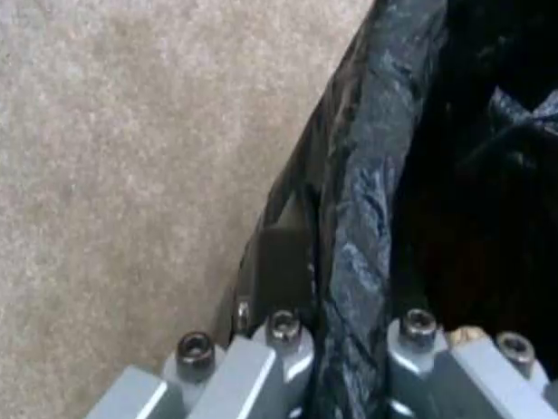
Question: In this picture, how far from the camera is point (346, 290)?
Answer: It's roughly 3.8 inches from the lens.

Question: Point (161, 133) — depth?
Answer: I'd say 14.6 inches.

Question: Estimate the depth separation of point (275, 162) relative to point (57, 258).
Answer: Point (275, 162) is farther by 4.1 inches.

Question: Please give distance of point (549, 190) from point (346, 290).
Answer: They're about 6.0 inches apart.

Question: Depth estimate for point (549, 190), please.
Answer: The camera is 7.9 inches from point (549, 190).

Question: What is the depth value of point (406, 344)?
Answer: About 3.6 inches from the camera.

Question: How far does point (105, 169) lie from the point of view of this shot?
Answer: Depth: 13.5 inches.

